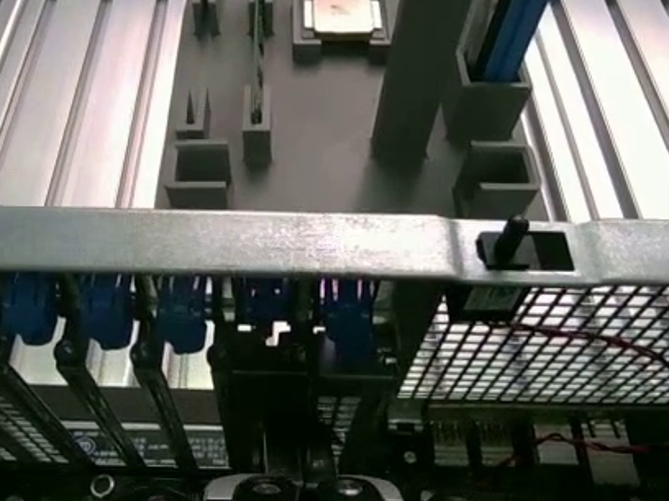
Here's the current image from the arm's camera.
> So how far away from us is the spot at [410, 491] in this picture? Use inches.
10.1in
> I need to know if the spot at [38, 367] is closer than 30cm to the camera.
yep
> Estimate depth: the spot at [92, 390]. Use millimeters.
178mm
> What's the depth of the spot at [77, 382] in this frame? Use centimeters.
17.1cm
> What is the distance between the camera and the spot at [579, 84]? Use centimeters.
42.9cm
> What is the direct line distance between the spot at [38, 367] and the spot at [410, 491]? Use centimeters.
15.3cm
